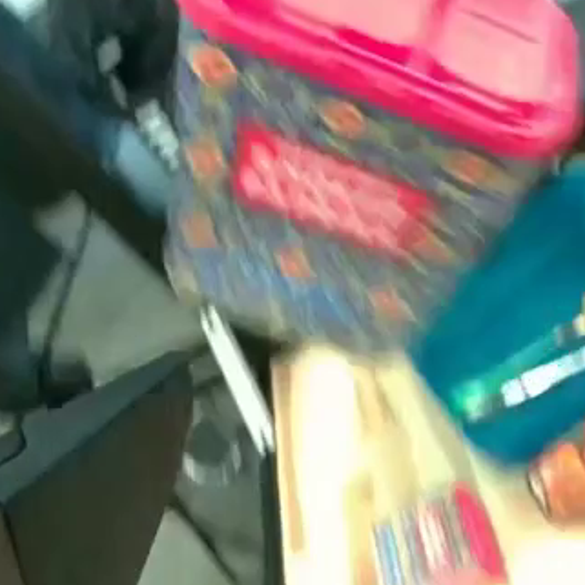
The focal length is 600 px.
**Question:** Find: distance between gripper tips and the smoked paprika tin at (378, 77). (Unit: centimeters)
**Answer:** 5.4 cm.

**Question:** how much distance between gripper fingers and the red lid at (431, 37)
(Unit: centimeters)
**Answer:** 5.9 cm.

